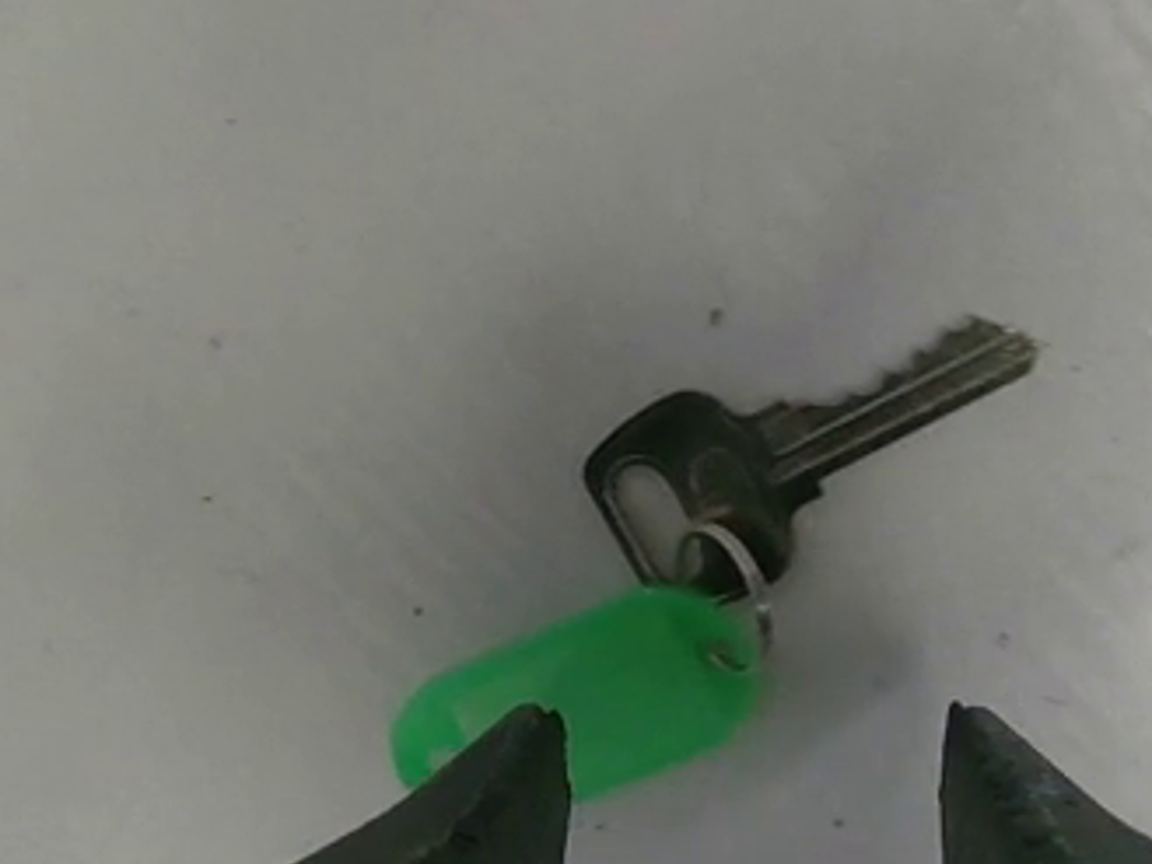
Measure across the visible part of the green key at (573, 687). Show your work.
Physical size ≈ 2.1 cm
Edges: (547, 626), (616, 787)
Apparent size = sqrt((616 - 547)^2 + (787 - 626)^2) = 175 px
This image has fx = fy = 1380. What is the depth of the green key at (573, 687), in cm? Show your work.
Distance from the camera = focal length * physical size / apparent size = 1380 * 2.1 / 175 = 16.6 cm
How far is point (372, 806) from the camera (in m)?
0.18
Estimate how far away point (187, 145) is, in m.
0.15
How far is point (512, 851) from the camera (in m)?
0.12
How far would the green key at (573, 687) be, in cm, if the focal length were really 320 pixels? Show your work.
Distance from the camera = focal length * physical size / apparent size = 320 * 2.1 / 175 = 3.8 cm
